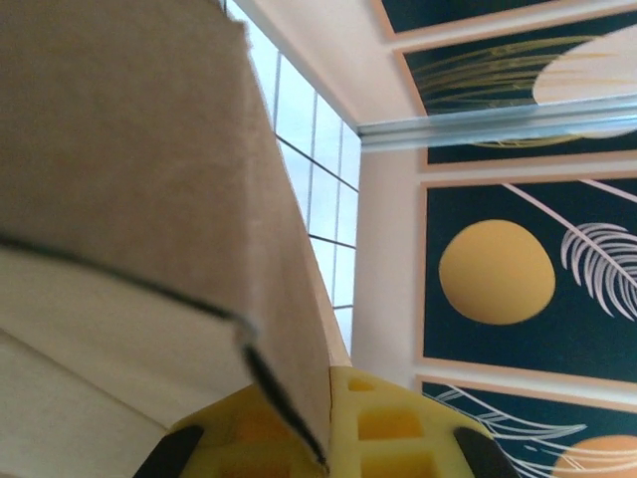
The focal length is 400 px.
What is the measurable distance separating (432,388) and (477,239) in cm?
27.1

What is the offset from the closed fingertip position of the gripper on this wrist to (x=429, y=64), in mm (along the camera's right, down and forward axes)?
(152, -275, 438)

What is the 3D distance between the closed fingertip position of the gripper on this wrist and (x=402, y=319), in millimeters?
648

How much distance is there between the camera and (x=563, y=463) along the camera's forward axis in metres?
0.597

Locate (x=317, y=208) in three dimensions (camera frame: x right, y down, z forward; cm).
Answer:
(0.1, -4.5, 54.2)

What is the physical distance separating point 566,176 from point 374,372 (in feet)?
1.532

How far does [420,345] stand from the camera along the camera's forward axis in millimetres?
697

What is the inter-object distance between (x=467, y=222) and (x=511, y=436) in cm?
35.7

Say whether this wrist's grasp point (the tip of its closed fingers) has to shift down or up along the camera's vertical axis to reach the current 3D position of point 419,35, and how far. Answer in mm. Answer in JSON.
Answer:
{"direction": "up", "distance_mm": 282}

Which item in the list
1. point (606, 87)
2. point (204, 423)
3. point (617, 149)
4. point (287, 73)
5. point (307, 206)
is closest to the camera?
point (204, 423)

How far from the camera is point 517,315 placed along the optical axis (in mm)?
646

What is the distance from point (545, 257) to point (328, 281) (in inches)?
14.28

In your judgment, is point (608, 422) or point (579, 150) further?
point (579, 150)

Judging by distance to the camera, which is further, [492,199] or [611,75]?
[492,199]

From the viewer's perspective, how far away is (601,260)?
608mm

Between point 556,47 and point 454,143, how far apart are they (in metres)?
0.243

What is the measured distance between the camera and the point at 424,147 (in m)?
0.736

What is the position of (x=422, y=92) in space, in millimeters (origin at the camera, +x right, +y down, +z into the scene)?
(166, -233, 613)

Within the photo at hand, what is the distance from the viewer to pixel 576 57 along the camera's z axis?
499 millimetres

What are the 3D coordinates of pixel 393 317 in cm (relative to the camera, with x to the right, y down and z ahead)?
(14.1, 13.9, 72.0)

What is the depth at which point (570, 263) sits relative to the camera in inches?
24.56

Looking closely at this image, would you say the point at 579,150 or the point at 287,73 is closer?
the point at 287,73

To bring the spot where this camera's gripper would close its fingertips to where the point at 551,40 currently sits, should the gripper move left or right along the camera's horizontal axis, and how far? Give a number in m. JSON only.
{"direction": "right", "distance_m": 0.281}

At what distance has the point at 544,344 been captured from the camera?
2.053 ft

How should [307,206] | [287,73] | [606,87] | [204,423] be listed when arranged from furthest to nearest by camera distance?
[606,87]
[307,206]
[287,73]
[204,423]

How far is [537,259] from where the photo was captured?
64.3 cm

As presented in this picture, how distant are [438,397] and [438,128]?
47.4cm
